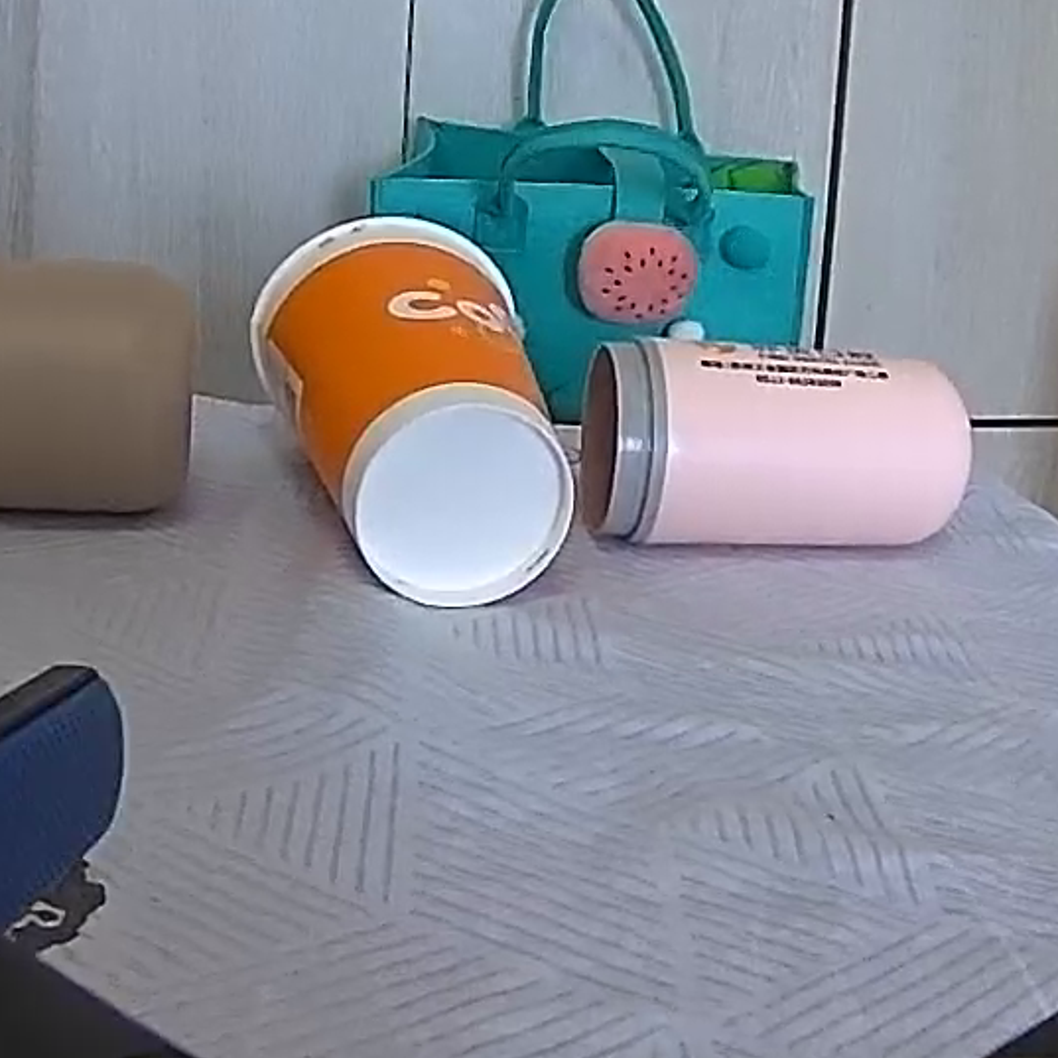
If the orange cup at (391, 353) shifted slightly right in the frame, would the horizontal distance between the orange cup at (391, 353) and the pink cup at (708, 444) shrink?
yes
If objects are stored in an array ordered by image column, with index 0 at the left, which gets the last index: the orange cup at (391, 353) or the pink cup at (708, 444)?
the pink cup
